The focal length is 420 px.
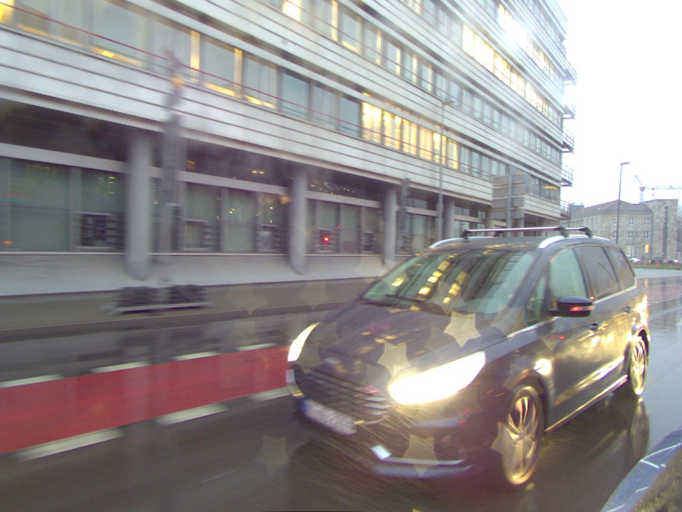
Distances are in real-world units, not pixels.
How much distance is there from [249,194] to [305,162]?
234cm

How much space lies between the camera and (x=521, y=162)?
1227 inches

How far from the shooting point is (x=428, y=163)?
21272 millimetres

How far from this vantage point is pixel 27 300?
9.25 meters

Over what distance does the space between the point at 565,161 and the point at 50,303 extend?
42.0 meters

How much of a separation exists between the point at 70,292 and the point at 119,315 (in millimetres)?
2434

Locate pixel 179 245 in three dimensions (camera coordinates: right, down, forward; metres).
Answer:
(-5.07, -0.31, 12.92)

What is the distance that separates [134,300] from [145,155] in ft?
14.5

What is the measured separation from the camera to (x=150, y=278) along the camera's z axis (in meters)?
11.4

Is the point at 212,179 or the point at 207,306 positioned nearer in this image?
the point at 207,306

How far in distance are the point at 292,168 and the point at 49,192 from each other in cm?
793

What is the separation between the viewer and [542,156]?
34781 millimetres

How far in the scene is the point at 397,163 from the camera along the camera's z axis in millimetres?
19443

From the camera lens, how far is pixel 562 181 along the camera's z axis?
44074 millimetres

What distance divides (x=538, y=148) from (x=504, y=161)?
767 centimetres

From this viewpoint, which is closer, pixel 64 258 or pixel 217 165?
pixel 64 258

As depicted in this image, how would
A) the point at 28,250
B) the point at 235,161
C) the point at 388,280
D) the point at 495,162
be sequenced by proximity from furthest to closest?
the point at 495,162 → the point at 235,161 → the point at 28,250 → the point at 388,280

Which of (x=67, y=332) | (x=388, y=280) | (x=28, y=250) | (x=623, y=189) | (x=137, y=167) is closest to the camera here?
(x=388, y=280)

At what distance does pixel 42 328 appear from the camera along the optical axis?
23.7ft

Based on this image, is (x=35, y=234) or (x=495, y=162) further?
(x=495, y=162)

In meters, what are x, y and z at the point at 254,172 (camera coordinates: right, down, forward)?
(-3.11, -2.90, 14.99)

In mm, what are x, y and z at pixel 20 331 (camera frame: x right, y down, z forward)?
(-5543, 1263, 6989)

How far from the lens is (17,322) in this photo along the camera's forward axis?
23.8 feet
